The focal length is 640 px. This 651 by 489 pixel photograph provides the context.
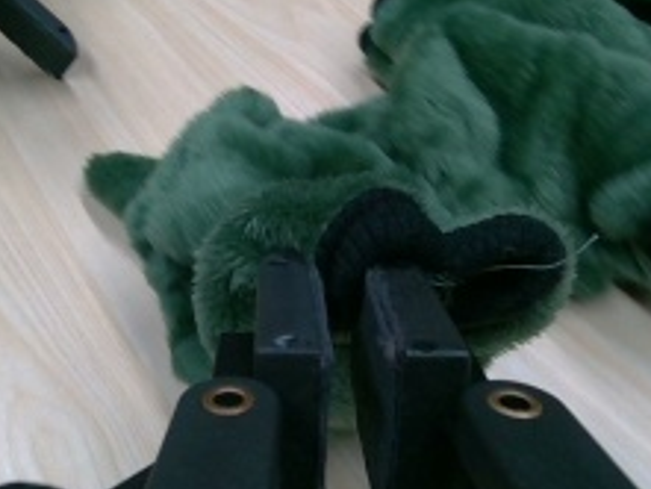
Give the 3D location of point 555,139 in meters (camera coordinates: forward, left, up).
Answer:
(0.195, -0.067, 0.031)

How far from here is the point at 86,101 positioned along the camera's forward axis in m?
0.26

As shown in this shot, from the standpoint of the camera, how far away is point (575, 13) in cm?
21.4

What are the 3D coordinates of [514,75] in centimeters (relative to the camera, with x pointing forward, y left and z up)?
(20.0, -5.7, 5.1)

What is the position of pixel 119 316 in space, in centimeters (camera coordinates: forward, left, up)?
(20.1, 6.7, -2.3)

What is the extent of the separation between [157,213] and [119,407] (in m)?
0.06

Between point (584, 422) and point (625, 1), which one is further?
point (625, 1)

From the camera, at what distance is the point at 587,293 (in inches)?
8.19

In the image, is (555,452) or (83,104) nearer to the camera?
(555,452)

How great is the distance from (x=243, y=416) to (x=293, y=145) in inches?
4.45

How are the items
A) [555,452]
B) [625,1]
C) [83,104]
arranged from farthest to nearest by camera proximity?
[83,104], [625,1], [555,452]

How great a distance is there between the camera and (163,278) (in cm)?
17.8

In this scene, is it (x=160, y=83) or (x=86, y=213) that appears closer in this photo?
(x=86, y=213)

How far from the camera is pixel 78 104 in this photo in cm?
26.1

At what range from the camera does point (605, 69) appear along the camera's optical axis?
0.19m

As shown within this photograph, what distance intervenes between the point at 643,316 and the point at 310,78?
0.15m

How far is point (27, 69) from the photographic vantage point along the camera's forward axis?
27.5cm

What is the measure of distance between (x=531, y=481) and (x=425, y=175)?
0.449 ft

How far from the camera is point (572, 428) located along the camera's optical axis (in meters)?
0.07

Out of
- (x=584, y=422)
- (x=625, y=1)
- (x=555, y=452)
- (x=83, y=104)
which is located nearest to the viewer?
(x=555, y=452)

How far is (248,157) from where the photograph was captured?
170 millimetres
